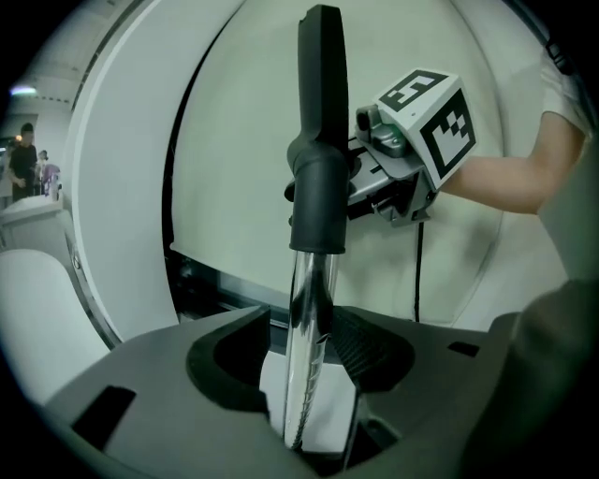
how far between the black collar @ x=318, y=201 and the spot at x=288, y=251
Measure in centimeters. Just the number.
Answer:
16.0
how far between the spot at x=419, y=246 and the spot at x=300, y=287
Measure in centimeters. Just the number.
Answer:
22.5
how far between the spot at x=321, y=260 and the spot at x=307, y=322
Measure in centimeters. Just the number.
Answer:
4.6
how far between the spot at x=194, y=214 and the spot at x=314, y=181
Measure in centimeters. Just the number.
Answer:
30.5
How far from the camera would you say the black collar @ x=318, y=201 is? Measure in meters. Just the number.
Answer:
0.089
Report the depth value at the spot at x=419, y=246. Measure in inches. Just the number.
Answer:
7.9
